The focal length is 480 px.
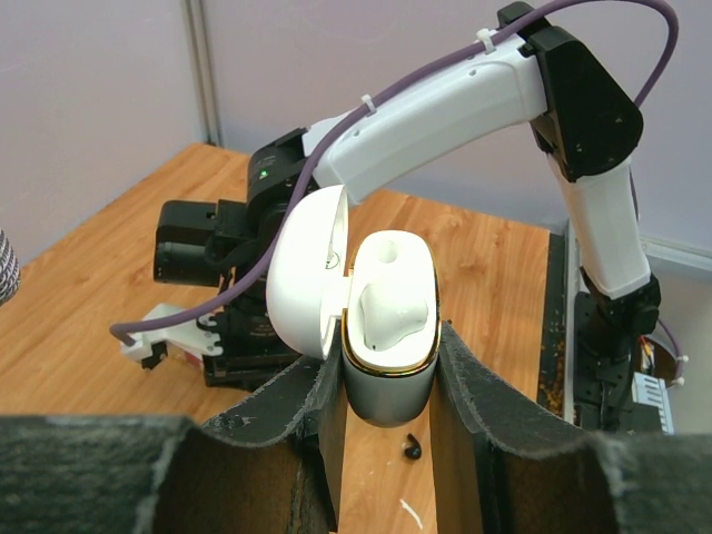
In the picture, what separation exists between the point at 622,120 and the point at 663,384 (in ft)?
1.343

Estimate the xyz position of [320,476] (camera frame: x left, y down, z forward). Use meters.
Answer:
(0.005, 0.031, 0.072)

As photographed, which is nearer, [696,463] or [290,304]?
[696,463]

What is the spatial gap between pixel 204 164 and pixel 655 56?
2.530 feet

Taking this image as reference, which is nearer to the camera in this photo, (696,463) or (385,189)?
(696,463)

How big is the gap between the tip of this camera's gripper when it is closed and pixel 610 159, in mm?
307

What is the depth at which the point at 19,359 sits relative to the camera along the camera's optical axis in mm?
581

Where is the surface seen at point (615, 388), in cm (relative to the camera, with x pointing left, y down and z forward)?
(-32.1, 15.1, 56.7)

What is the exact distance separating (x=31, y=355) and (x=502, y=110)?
58.1 centimetres

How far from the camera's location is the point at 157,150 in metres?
0.893

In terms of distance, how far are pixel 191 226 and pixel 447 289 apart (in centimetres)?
41.4

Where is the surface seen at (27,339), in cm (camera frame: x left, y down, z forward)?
(39.0, 8.7, 60.1)

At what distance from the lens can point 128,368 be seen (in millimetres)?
578

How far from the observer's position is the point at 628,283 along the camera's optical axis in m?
0.497

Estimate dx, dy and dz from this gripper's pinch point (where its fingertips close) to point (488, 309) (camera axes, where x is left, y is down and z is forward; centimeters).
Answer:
(-17.9, 4.2, 52.6)

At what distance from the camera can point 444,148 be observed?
0.362 m

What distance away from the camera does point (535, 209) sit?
34.56 inches

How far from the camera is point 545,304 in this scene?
2.311 feet

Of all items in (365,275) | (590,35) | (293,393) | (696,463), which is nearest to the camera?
(696,463)

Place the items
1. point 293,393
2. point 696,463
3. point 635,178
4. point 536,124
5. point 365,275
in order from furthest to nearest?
1. point 635,178
2. point 536,124
3. point 365,275
4. point 293,393
5. point 696,463

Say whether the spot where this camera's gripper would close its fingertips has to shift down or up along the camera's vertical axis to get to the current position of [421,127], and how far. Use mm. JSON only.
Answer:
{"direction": "up", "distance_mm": 121}

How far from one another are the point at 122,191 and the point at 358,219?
399 millimetres

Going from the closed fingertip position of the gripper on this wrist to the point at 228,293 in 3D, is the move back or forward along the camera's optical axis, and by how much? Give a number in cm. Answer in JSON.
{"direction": "forward", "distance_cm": 23.6}

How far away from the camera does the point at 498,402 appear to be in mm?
85

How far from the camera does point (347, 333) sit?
0.107 meters

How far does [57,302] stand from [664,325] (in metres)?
0.829
